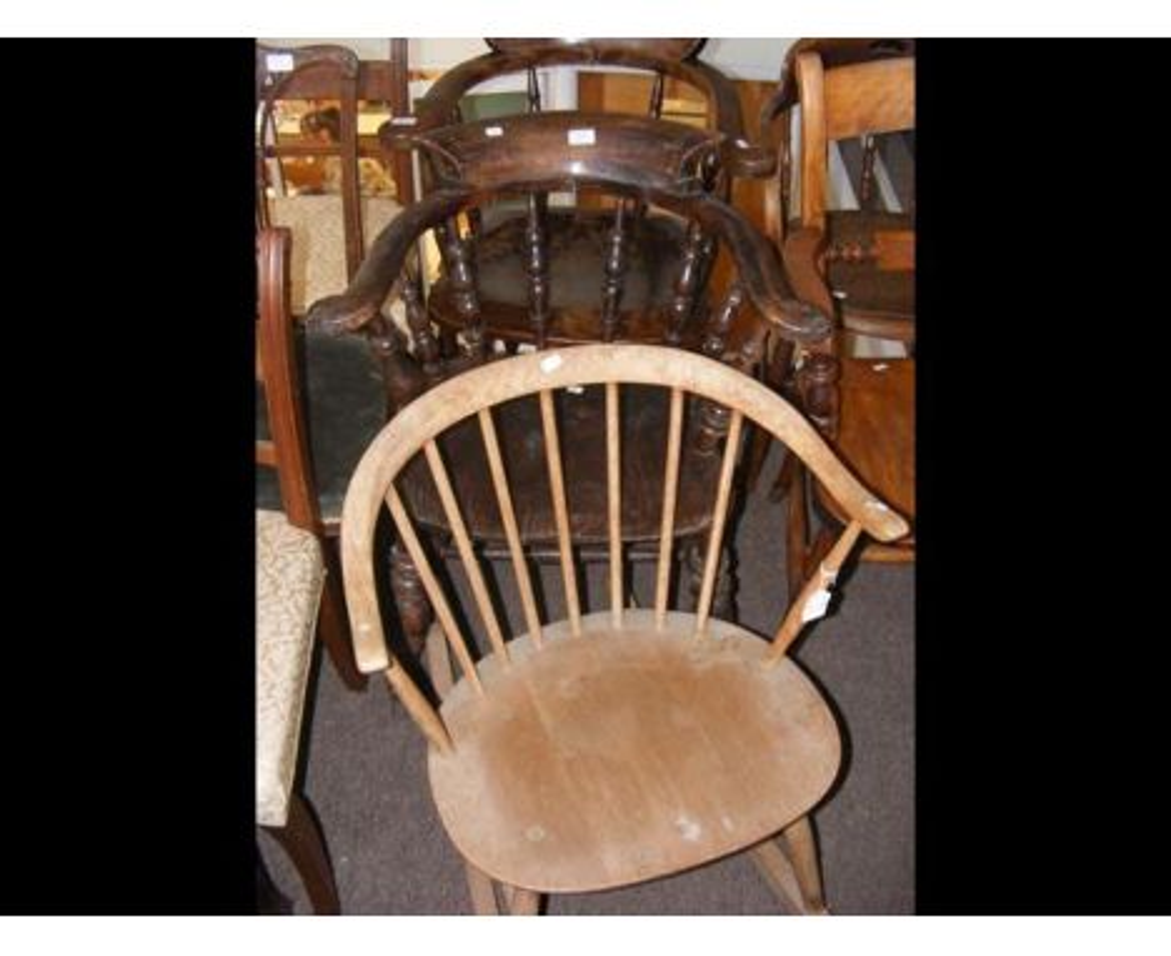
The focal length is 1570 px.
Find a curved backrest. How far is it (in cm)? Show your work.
Position in the image: (544, 386)
Edges: (344, 541), (824, 441)
Size in the image = √((824 - 344)² + (541 - 441)²) = 490 px
Real size ≈ 53.0 cm
Depth = focal length · real size / size in the image = 1570 · 53.0 / 490 = 169.8 cm
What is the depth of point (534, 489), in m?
1.971
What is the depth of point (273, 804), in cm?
163.8
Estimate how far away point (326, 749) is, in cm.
226.8
